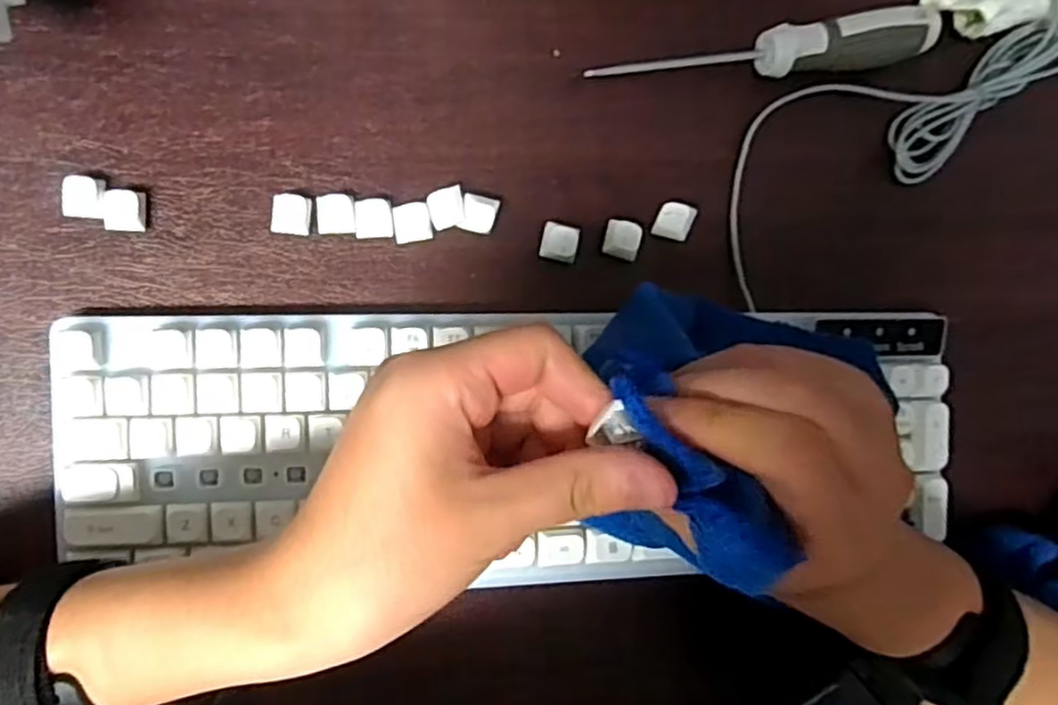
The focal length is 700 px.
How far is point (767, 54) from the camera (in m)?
0.336
